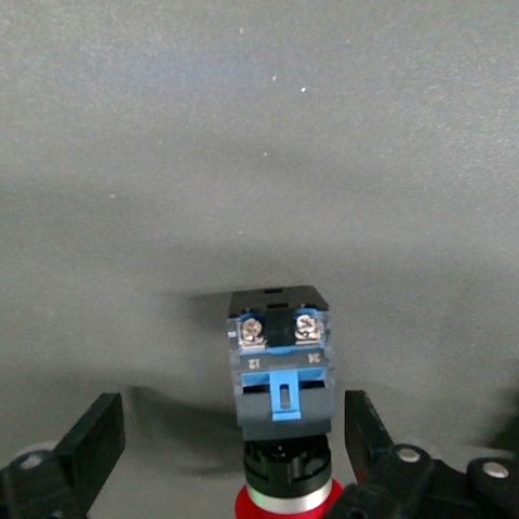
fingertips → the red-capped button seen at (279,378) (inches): 2.3
